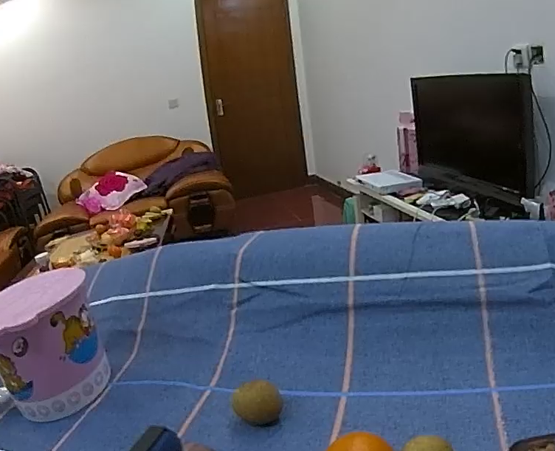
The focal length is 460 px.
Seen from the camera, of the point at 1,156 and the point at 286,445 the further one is the point at 1,156.
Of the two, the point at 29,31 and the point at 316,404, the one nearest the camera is the point at 316,404.
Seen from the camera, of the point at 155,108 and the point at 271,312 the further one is the point at 155,108.
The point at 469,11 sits 1.73 m from the camera.
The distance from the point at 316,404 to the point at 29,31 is 4.68 m.
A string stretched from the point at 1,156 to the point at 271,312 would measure 4.49 m.
